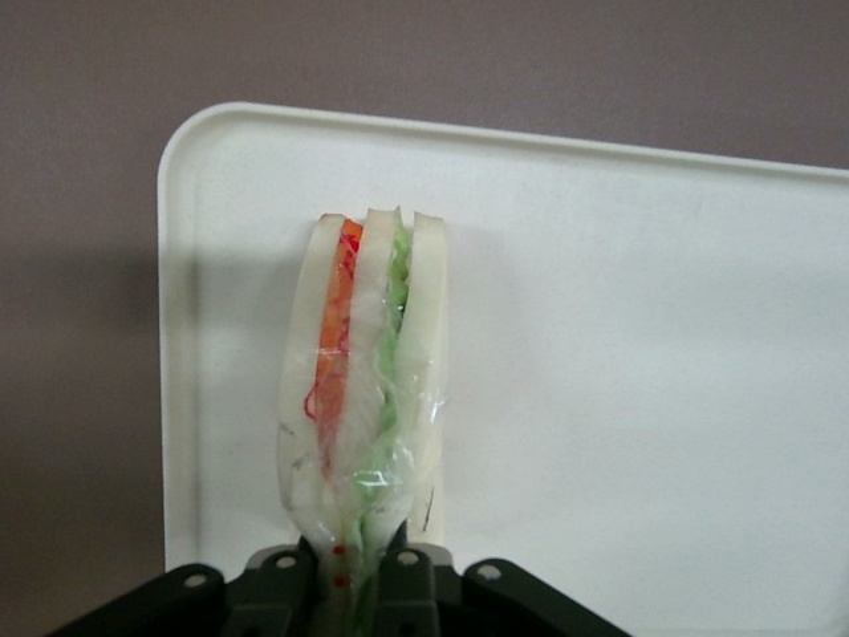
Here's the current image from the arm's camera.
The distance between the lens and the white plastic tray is 0.256 metres.
